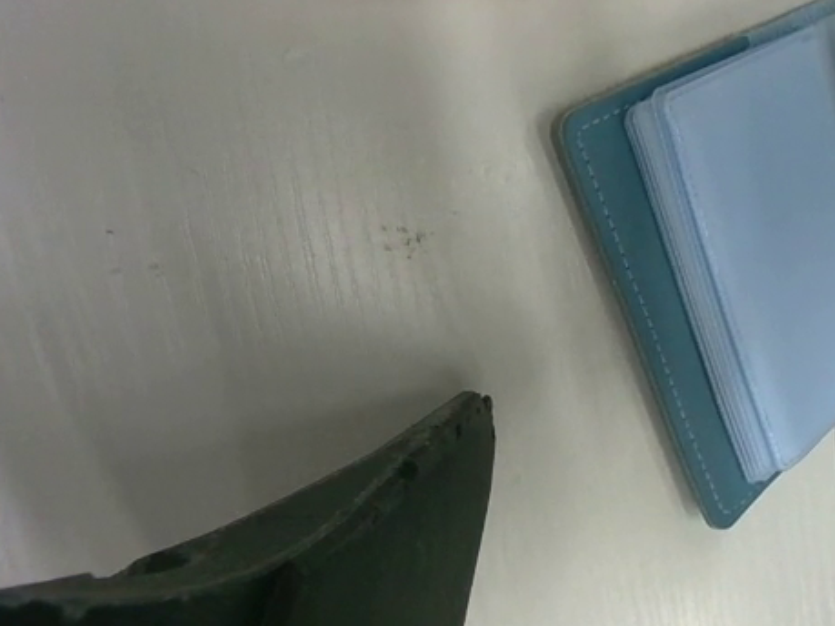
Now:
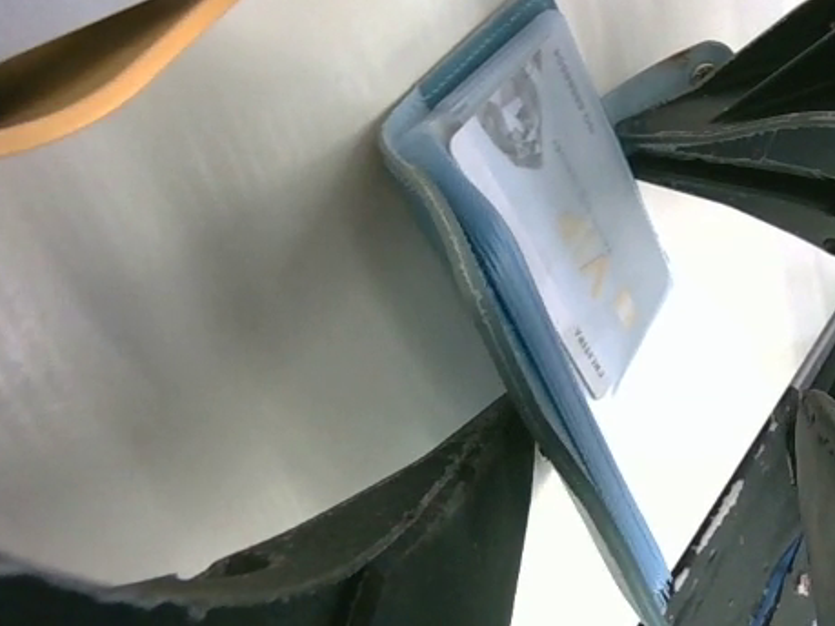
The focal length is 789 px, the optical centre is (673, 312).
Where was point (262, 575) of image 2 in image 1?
on the gripper
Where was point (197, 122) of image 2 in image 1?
out of view
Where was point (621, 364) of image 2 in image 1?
out of view
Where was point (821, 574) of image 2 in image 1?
on the gripper
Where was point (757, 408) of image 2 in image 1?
out of view
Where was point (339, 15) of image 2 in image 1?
out of view
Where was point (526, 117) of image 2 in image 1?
out of view
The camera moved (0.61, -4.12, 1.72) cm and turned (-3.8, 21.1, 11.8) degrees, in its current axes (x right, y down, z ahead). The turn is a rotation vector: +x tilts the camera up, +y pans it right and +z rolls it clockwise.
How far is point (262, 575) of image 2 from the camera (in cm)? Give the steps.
Same point in image 1: it moves with the camera, so can't triangulate
Depth ≈ 6.8 cm
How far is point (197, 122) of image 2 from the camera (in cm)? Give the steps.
Same point in image 1: out of view, so can't triangulate
Depth ≈ 13.6 cm
